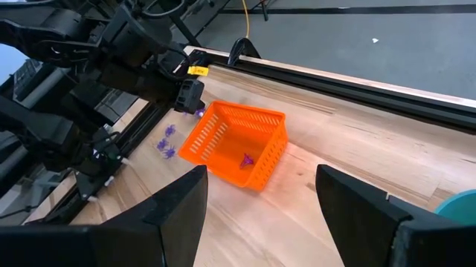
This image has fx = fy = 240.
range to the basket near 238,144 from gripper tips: 30 centimeters
